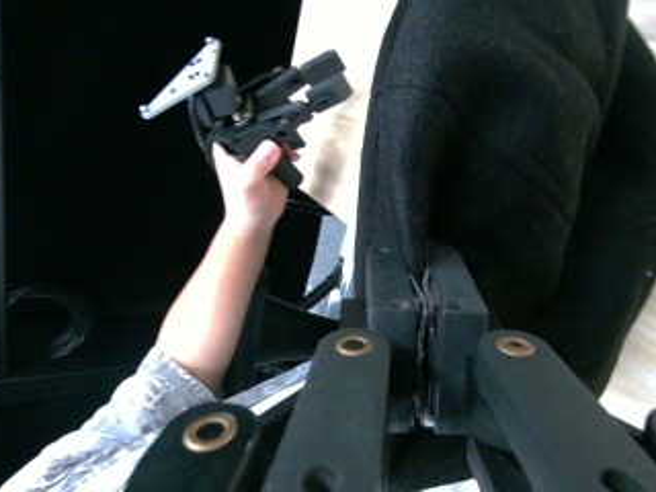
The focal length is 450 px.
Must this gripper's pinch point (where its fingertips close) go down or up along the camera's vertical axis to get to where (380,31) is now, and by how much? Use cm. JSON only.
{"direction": "up", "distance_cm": 21.8}

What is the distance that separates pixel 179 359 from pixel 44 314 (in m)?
1.005

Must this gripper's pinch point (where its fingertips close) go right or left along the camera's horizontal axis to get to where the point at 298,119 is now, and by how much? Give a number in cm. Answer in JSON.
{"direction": "left", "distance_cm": 4.6}

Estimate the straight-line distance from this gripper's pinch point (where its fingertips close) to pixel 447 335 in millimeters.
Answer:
36

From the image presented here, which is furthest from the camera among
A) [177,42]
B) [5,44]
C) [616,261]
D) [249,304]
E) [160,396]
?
[177,42]

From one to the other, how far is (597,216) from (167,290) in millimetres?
1378

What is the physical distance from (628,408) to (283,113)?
34.6cm

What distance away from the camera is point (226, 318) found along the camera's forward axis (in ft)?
1.676

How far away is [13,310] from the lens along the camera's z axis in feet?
4.143

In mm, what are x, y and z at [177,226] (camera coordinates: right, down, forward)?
(-430, -56, 1332)

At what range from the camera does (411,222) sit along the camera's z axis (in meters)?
0.102

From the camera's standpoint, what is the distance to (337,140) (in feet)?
1.658

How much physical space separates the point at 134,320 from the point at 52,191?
465mm

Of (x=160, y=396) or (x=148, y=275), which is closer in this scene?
(x=160, y=396)

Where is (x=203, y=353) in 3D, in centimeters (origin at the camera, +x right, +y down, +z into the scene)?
(-13.6, 12.0, 51.1)

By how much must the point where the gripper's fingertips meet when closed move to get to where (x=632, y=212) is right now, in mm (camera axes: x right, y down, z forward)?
(127, -23, 90)

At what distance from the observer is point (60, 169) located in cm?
113.3

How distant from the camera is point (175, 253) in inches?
53.98

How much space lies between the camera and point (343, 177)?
491 millimetres

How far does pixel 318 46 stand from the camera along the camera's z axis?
0.556 meters

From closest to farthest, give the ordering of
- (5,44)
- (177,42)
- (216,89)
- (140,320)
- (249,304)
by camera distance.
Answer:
1. (216,89)
2. (249,304)
3. (5,44)
4. (177,42)
5. (140,320)

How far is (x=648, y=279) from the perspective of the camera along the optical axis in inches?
7.81

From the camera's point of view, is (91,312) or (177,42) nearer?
(177,42)

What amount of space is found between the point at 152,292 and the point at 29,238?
1.150 feet

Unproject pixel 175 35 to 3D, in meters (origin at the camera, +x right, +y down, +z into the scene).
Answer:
(-0.361, -0.502, 1.096)

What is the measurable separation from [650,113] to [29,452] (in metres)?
1.561

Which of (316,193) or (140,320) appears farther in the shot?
(140,320)
